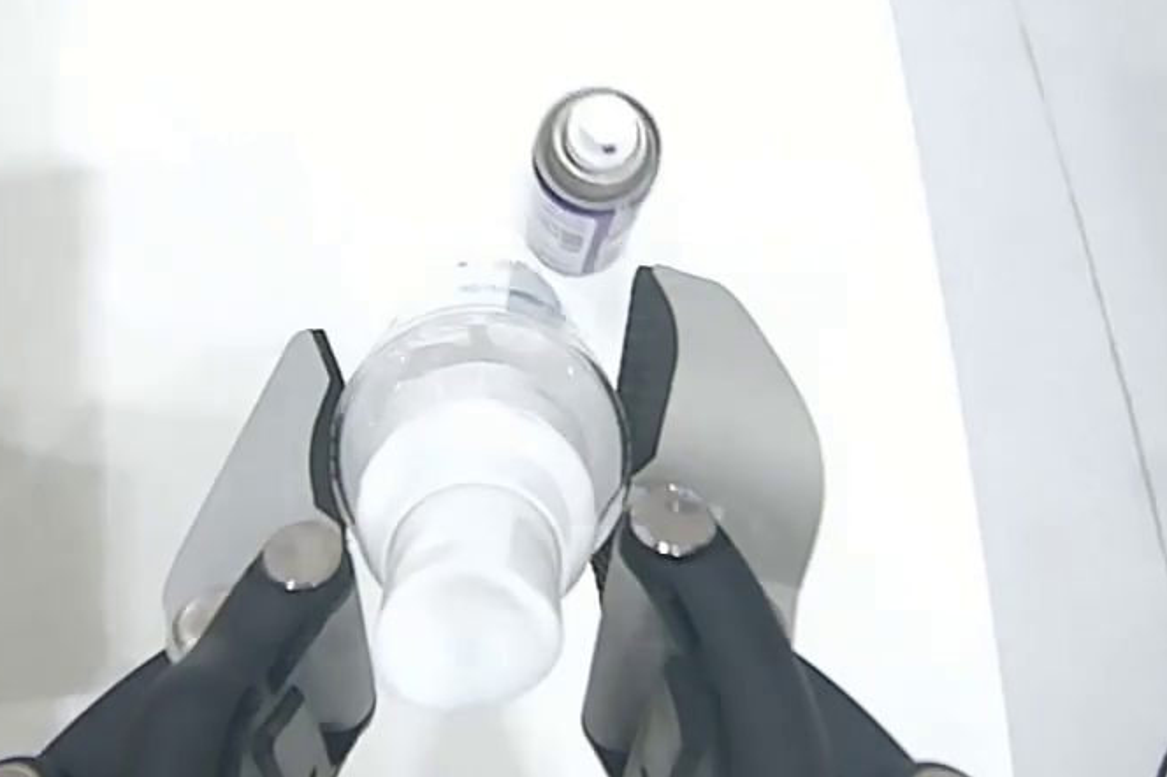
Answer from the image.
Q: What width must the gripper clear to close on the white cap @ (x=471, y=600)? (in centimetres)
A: 1.6 centimetres
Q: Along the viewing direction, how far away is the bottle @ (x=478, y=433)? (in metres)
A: 0.089 metres
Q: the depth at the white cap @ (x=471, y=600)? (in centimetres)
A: 7.5 centimetres
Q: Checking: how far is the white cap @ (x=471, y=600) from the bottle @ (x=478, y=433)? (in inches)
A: 0.7 inches
